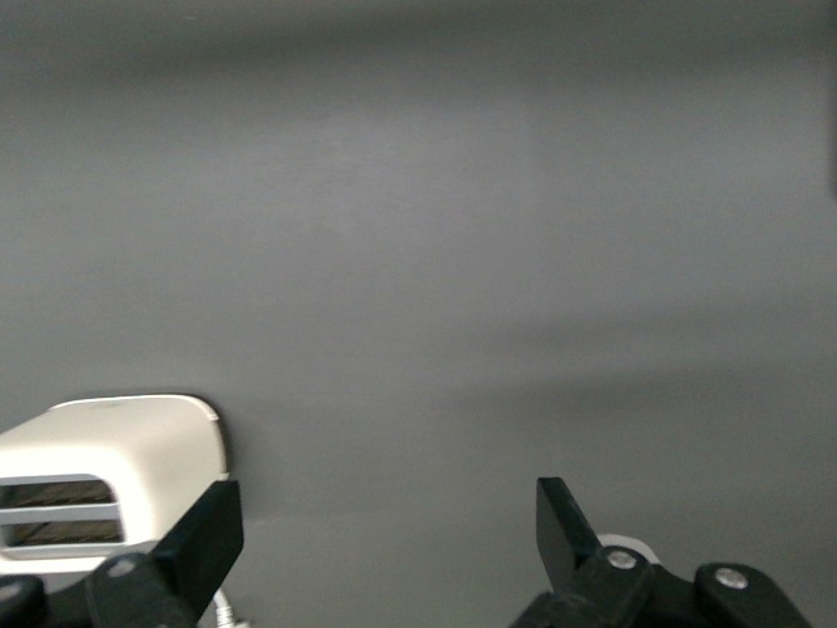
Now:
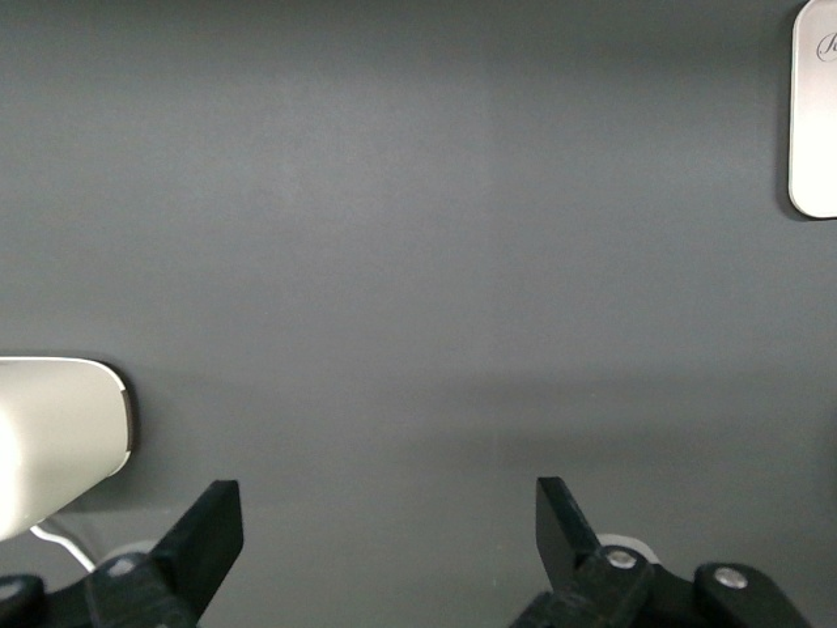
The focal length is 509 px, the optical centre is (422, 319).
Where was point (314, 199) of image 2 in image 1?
[370, 232]
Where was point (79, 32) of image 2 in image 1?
[145, 101]
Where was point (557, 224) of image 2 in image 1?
[606, 235]
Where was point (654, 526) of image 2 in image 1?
[720, 516]
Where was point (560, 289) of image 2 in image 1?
[612, 297]
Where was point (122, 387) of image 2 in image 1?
[212, 418]
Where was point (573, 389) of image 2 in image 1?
[631, 391]
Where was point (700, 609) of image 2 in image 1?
on the gripper
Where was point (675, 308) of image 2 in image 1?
[730, 306]
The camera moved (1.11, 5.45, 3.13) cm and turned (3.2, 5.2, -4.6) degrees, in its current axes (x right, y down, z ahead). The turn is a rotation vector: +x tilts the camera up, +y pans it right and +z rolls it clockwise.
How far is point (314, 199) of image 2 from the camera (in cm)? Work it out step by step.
Same point in image 1: (370, 232)
Lens distortion: small
With the camera's turn undone = (370, 232) rotated by (-3.2, -5.2, 4.6) degrees = (330, 254)
Shift in y = 254 - 199 = 55 px
Pixels from centre = 254 - 319 = -65 px
Depth = (focal length · move down - pixels from centre · move ahead) / shift = (509 · 5.45 - (-65) · 3.13) / 55 = (2774.05 - (-203.45)) / 55 = 2977.5 / 55 = 54.1 cm
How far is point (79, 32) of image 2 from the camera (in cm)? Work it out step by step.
Same point in image 1: (145, 101)
Lens distortion: small
With the camera's turn undone = (145, 101) rotated by (-3.2, -5.2, 4.6) degrees = (108, 99)
Shift in y = 99 - 32 = 67 px
Pixels from centre = 99 - 319 = -220 px
Depth = (focal length · move down - pixels from centre · move ahead) / shift = (509 · 5.45 - (-220) · 3.13) / 67 = (2774.05 - (-688.6)) / 67 = 3462.65 / 67 = 51.7 cm
